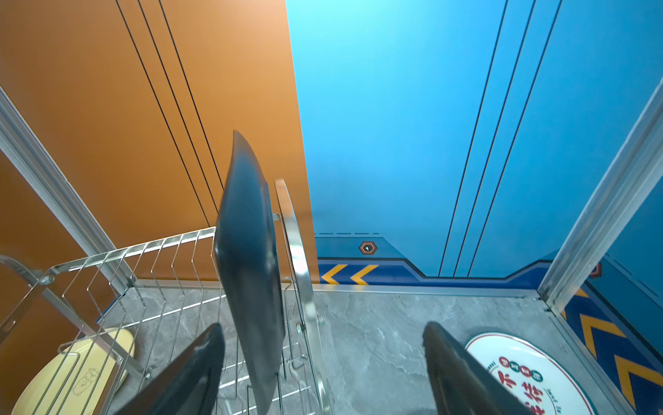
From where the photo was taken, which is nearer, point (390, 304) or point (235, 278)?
point (235, 278)

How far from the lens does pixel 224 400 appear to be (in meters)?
0.451

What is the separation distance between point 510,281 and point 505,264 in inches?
2.37

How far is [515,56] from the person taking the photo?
36.4 centimetres

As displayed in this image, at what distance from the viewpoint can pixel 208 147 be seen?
49.3 centimetres

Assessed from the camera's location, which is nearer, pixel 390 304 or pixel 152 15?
pixel 152 15

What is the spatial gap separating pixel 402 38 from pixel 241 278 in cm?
40.5

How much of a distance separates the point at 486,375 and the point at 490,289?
2.241ft

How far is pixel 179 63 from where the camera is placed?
1.354ft

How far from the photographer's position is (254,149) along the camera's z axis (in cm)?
48.4

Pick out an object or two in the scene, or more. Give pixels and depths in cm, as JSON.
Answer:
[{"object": "black floral plate", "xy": [247, 273], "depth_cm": 11.8}]

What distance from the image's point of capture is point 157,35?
39.3 cm

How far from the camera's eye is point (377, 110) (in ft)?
1.387

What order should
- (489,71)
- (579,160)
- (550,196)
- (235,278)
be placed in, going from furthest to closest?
1. (550,196)
2. (579,160)
3. (489,71)
4. (235,278)

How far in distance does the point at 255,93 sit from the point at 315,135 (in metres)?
0.131

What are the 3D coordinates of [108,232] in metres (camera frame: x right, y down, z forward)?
(-0.604, 0.084, 0.656)

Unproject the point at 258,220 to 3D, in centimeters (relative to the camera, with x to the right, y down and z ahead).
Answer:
(-3.7, 1.1, 13.4)

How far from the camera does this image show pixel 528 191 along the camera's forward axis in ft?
1.562
